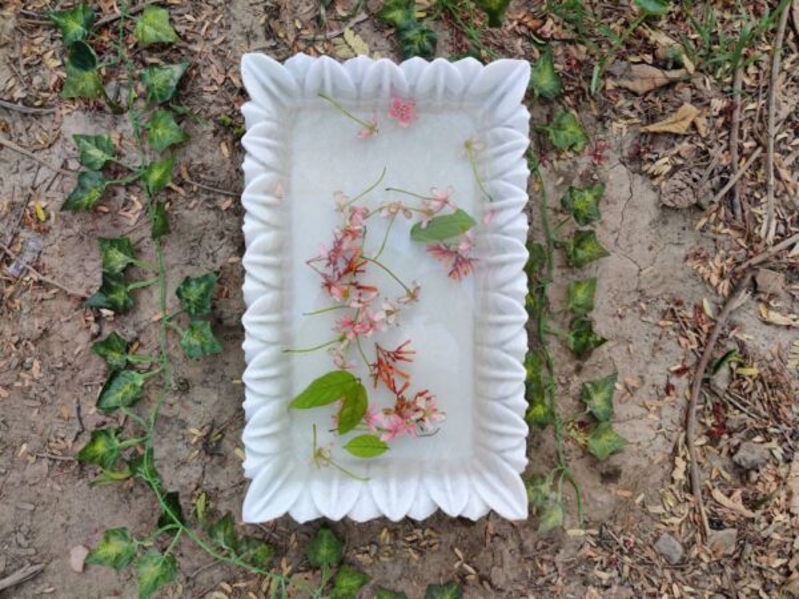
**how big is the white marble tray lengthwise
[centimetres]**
approx. 43.7 cm

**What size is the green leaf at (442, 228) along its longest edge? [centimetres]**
approx. 6.1 cm

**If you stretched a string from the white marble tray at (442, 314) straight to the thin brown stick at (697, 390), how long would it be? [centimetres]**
approx. 28.6 cm

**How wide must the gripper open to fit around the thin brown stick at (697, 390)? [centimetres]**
approx. 0.9 cm

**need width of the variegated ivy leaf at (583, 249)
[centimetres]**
approx. 3.6 cm

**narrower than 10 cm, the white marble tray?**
no

